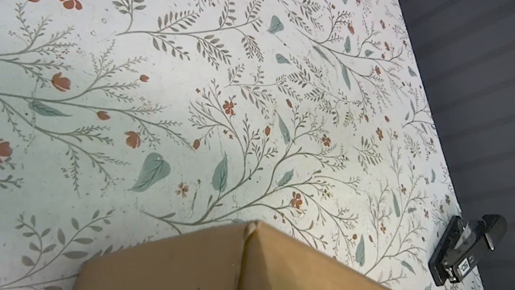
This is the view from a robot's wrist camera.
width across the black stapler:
3 inches
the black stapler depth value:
20 inches
